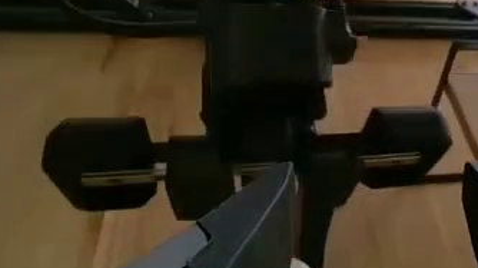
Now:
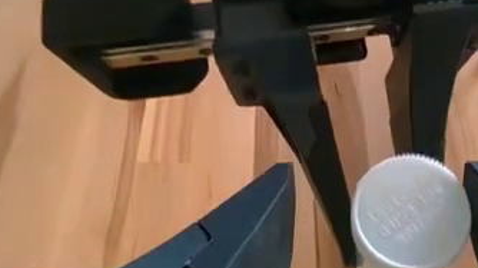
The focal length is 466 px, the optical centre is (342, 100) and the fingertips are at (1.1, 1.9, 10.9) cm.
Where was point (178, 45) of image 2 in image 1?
[137, 172]
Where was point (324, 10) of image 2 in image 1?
[244, 156]
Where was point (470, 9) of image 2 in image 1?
[348, 159]
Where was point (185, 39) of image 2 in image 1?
[143, 168]
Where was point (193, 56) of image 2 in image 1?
[147, 181]
